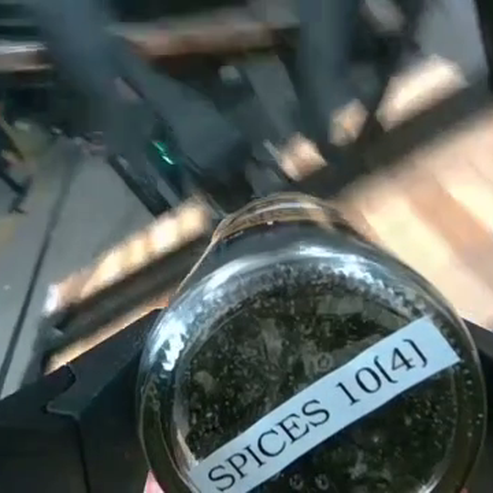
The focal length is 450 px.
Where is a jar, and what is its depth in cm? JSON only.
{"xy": [312, 382], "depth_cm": 6.7}
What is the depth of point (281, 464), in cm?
6.8
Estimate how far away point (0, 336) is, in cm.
273.1
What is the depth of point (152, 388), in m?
0.069
